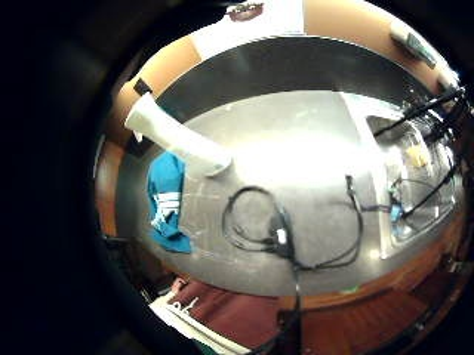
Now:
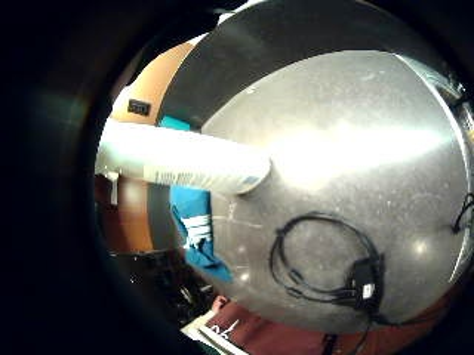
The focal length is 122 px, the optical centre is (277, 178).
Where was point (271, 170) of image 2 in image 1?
[231, 164]
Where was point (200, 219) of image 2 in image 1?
[173, 195]
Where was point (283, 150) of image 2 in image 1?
[240, 152]
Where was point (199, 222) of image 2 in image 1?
[172, 197]
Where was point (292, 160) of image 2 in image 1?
[244, 158]
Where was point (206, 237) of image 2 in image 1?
[175, 210]
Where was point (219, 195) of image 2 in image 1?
[191, 178]
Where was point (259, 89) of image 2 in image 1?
[235, 108]
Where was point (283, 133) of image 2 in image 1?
[242, 142]
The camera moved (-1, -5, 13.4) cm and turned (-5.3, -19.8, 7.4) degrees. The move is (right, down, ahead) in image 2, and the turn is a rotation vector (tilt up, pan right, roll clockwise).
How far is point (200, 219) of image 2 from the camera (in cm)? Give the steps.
Same point in image 1: (173, 195)
Lens distortion: too large to triangulate
Estimated depth ≈ 26.6 cm
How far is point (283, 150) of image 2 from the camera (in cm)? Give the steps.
Same point in image 1: (240, 152)
Lens distortion: small
Without the rotation = (240, 152) rotated by (5.3, 19.8, -7.4) degrees = (279, 144)
Shift in y = 144 - 150 = -6 px, too small to triangulate
Estimated depth ≈ 18.9 cm
